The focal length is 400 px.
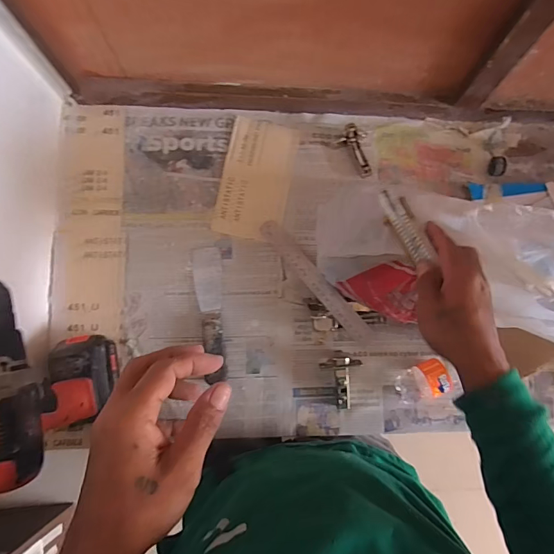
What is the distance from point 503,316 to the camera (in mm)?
455

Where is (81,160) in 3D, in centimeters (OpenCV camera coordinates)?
(-28.8, -17.2, 62.7)

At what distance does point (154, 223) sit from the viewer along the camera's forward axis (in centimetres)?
61.9

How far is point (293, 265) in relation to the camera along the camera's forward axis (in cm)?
60.0

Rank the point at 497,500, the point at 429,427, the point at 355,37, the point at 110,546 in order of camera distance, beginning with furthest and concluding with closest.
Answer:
1. the point at 429,427
2. the point at 355,37
3. the point at 497,500
4. the point at 110,546

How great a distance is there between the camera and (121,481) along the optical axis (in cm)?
26.7

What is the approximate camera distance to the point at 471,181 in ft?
2.082

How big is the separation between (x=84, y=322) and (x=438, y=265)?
489 millimetres

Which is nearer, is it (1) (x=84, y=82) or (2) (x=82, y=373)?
(2) (x=82, y=373)

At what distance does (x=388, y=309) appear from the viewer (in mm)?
544

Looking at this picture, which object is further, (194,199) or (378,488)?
(194,199)

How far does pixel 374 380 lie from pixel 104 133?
0.551 metres

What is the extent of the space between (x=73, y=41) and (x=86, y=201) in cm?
20.5

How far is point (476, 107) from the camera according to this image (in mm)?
612

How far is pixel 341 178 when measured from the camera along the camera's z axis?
629 mm

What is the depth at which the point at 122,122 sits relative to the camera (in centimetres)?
63.6

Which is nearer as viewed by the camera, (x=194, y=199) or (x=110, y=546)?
(x=110, y=546)

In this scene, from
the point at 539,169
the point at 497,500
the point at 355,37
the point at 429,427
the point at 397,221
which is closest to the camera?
the point at 497,500

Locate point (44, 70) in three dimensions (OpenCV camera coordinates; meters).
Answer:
(-0.301, -0.270, 0.558)

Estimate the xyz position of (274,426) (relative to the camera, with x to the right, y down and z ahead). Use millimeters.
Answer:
(-2, 216, 576)

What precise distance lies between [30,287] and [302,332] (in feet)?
1.229

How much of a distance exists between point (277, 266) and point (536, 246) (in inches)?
13.41

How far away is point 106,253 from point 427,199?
455mm
